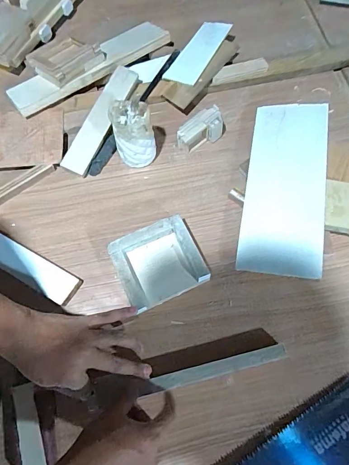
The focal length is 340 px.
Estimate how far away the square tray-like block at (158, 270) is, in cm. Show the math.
Edge pixels: (119, 280), (197, 244)
Physical size ≈ 12.9 cm
Size in pixels = sqrt((197 - 119)^2 + (280 - 244)^2) = 86 px
Depth = focal length * physical size / size in pixels = 340 * 12.9 / 86 = 51.0 cm
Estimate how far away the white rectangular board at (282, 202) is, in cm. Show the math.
Edge pixels: (292, 103), (282, 276)
Physical size ≈ 27.7 cm
Size in pixels = sqrt((292 - 282)^2 + (276 - 103)^2) = 173 px
Depth = focal length * physical size / size in pixels = 340 * 27.7 / 173 = 54.4 cm
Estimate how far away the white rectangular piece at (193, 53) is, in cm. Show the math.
Edge pixels: (221, 22), (177, 82)
Physical size ≈ 14.4 cm
Size in pixels = sqrt((221 - 177)^2 + (82 - 22)^2) = 74 px
Depth = focal length * physical size / size in pixels = 340 * 14.4 / 74 = 66.2 cm
